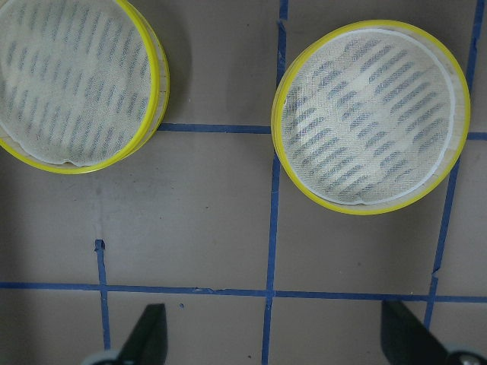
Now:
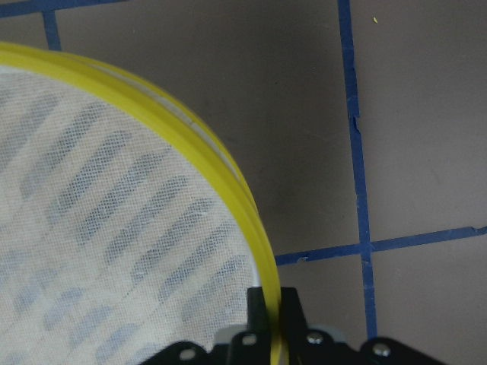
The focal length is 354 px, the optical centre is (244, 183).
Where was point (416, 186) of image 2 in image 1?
out of view
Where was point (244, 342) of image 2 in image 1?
on the gripper
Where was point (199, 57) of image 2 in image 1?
out of view
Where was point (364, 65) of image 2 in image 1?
out of view
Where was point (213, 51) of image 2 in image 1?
out of view
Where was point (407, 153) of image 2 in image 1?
out of view
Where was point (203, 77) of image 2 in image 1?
out of view
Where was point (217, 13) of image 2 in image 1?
out of view
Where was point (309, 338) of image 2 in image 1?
on the gripper
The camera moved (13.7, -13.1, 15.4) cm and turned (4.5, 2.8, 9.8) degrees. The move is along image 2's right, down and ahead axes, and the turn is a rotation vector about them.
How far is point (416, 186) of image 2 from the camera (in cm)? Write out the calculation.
Match in image 1: out of view, so can't triangulate
Depth ≈ 31.6 cm
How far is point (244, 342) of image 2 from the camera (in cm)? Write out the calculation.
Match in image 1: it moves with the camera, so can't triangulate
Depth ≈ 11.2 cm
